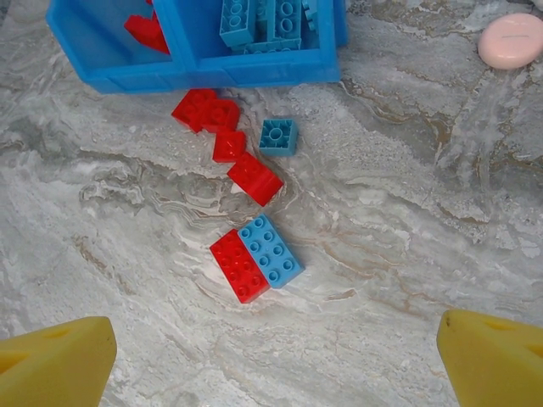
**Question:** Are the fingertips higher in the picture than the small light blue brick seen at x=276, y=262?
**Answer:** no

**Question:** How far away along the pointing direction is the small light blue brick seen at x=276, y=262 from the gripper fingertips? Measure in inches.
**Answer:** 6.9 inches

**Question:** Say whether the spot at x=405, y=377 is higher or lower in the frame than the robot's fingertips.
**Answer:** lower

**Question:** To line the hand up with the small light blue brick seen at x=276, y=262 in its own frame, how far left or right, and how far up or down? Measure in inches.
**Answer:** right: 0.1 inches, down: 4.0 inches

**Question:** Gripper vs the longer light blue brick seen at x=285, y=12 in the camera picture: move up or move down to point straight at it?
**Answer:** up

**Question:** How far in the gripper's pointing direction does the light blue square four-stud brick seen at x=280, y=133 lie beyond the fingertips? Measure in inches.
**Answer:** 10.2 inches

